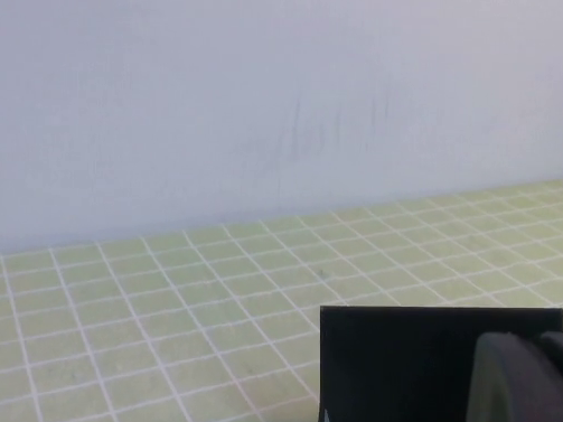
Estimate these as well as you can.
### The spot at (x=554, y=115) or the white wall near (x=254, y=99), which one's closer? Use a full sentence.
For the white wall near (x=254, y=99) versus the spot at (x=554, y=115), closer to the camera is the white wall near (x=254, y=99).

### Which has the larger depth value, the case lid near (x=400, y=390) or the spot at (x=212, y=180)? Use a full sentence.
Looking at the case lid near (x=400, y=390) and the spot at (x=212, y=180), the one further back is the spot at (x=212, y=180).

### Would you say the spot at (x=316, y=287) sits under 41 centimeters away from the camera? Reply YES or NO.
NO

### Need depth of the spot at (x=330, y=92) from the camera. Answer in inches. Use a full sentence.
The depth of the spot at (x=330, y=92) is 30.6 inches.

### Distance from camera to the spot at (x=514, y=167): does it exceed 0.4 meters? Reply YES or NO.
YES

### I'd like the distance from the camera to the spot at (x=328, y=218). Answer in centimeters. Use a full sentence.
In camera coordinates, the spot at (x=328, y=218) has a depth of 81.5 centimeters.

